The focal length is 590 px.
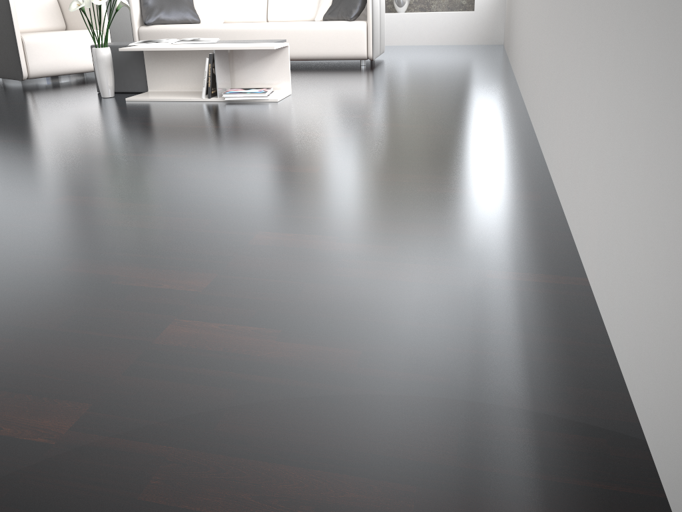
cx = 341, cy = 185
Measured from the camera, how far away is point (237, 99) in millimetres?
3423

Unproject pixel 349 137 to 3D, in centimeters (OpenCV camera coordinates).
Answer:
(4, -20, 247)

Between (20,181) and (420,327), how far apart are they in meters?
1.57

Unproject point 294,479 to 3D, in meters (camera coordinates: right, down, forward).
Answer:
(-0.06, 0.36, 0.71)

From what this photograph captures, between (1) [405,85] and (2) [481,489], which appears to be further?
(1) [405,85]

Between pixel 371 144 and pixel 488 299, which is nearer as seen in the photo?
pixel 488 299

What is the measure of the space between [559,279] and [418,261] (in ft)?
0.95

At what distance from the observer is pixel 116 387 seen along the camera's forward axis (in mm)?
892

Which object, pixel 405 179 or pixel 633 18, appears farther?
pixel 405 179

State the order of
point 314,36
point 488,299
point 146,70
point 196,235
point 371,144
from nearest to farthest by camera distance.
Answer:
1. point 488,299
2. point 196,235
3. point 371,144
4. point 146,70
5. point 314,36

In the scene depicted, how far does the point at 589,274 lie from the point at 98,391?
921 millimetres

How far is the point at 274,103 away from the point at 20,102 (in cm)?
165

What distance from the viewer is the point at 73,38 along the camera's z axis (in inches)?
179

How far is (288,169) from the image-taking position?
79.7 inches

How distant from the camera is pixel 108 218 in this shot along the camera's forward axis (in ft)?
5.27

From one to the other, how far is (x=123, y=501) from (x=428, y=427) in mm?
389

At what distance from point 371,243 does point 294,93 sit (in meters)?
2.47

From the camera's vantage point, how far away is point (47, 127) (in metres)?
2.87

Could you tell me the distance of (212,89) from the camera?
3485mm

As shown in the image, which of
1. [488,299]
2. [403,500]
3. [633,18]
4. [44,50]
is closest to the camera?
[403,500]

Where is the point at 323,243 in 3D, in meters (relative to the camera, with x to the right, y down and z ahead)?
(-0.04, 0.14, 1.40)

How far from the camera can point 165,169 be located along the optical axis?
2.07m

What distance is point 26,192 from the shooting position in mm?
1853
